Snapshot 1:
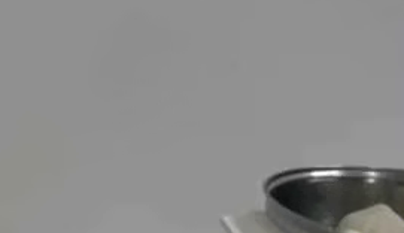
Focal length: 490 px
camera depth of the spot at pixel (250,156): 768 millimetres
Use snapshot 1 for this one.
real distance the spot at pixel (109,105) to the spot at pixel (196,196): 194 millimetres
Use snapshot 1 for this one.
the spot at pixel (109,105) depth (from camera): 711 millimetres
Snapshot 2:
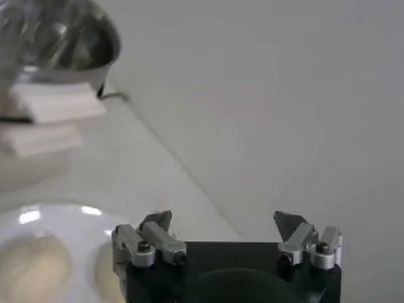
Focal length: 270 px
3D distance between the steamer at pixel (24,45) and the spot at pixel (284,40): 390 millimetres
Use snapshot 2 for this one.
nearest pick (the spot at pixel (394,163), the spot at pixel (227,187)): the spot at pixel (394,163)
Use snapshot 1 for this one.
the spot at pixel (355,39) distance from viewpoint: 772 millimetres
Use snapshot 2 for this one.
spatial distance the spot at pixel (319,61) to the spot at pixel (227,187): 312 millimetres
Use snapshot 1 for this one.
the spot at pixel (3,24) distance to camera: 663 millimetres
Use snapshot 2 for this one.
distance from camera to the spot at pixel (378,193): 425 millimetres
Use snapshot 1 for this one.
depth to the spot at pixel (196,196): 759 millimetres
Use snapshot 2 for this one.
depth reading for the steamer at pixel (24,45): 346 millimetres
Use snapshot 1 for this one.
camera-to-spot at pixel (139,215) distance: 745 millimetres
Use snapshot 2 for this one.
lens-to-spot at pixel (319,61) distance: 436 millimetres
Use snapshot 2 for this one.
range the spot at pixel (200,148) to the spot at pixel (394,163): 370 millimetres
